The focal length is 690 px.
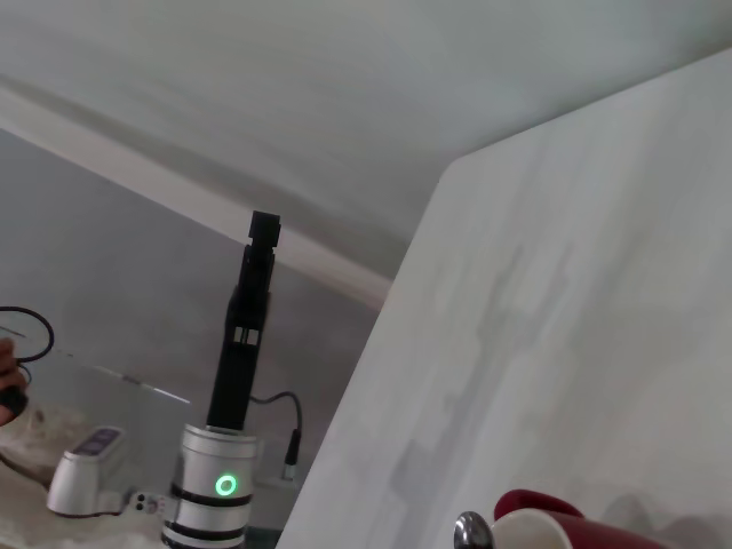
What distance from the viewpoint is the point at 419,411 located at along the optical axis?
2.008 feet

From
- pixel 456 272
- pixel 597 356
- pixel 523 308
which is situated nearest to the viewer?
pixel 597 356

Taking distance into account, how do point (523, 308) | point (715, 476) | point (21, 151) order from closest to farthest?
1. point (715, 476)
2. point (523, 308)
3. point (21, 151)

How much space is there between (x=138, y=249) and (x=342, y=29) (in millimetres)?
1007

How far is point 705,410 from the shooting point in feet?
1.12

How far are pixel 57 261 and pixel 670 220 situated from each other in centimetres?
138.4

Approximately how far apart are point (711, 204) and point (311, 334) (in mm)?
1252

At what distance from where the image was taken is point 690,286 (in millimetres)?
386

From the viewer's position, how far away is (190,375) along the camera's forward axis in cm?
163.6

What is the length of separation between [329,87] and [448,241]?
0.23m

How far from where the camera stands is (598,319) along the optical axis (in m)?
0.44

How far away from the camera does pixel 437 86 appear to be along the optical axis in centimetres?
69.9

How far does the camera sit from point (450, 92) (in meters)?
0.70

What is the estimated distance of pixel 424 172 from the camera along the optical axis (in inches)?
36.18

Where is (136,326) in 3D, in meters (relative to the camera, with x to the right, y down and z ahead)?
(-0.537, 0.114, 1.577)

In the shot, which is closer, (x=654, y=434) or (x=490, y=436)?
(x=654, y=434)

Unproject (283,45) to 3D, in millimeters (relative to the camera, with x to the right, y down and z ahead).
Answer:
(-97, -246, 740)

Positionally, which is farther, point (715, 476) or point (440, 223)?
point (440, 223)

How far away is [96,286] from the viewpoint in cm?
153.6

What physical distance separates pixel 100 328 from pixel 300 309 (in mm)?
448

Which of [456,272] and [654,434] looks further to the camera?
[456,272]

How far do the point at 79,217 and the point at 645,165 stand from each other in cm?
130.1

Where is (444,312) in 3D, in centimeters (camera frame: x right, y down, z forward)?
(6.7, 3.5, 65.6)
